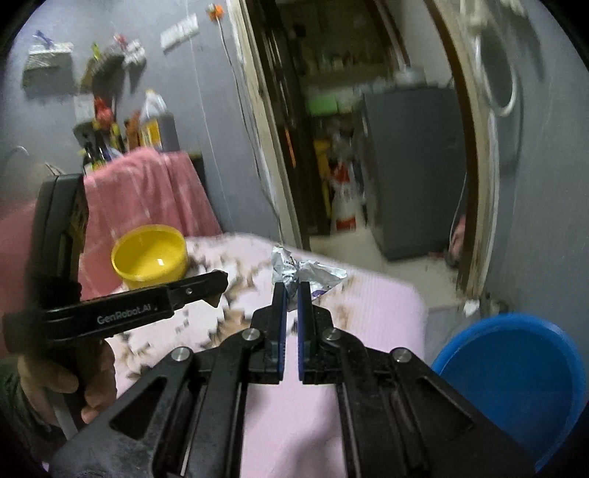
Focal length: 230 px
Operator: Please report the distance between the lens and pixel x=221, y=310. I need it in cm. A rough figure will do.
Robot: 28
Operator: Locate a crumpled silver-and-purple wrapper and estimate the distance from the camera (cm). If it isn't there, say 'absent'.
Robot: x=304, y=277, 13 cm
Operator: How much further away from here is pixel x=402, y=62 than pixel x=471, y=206 (cm)? A rough figure will do.
Robot: 57
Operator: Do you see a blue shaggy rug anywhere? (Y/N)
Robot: N
